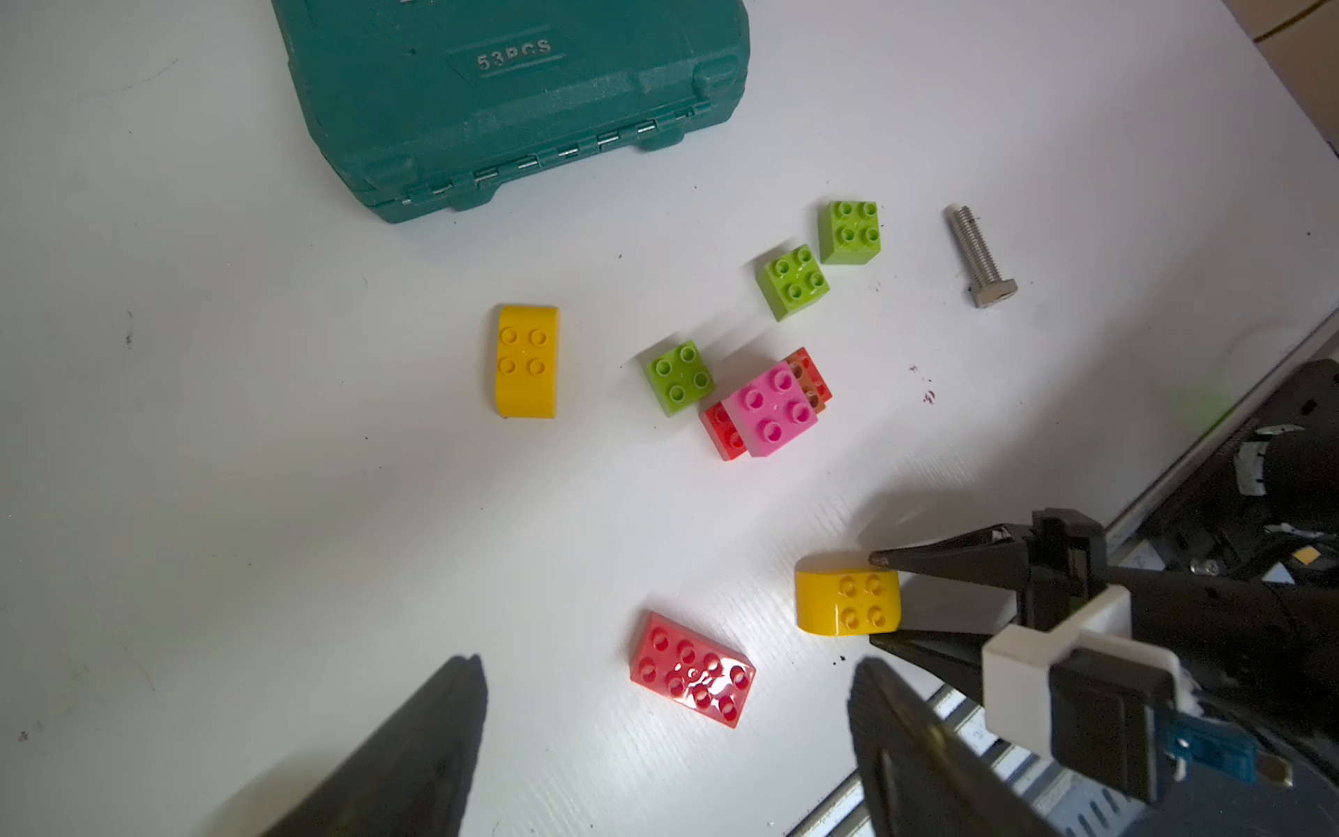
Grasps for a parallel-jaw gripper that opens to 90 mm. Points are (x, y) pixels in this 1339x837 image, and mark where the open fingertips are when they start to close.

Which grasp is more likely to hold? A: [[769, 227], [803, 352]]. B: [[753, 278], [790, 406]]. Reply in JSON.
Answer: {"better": "A", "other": "slips"}

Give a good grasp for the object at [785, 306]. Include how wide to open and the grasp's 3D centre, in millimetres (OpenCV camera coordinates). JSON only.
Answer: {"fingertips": [[774, 247], [806, 327]], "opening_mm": 53, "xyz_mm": [78, -78, 298]}

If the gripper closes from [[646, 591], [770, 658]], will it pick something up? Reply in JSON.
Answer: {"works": false, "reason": "slips"}

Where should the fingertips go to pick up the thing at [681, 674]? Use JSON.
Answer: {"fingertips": [[669, 716], [711, 615]]}

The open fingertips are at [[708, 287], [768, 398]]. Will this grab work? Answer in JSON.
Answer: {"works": false, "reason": "finger_hits_object"}

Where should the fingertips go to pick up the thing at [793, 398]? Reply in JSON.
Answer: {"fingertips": [[727, 355], [793, 474]]}

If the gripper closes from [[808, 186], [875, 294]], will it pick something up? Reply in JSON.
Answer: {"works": true}

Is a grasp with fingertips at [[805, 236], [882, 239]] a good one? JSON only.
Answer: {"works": true}

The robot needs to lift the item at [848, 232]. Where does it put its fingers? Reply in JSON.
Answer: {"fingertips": [[838, 194], [852, 282]]}

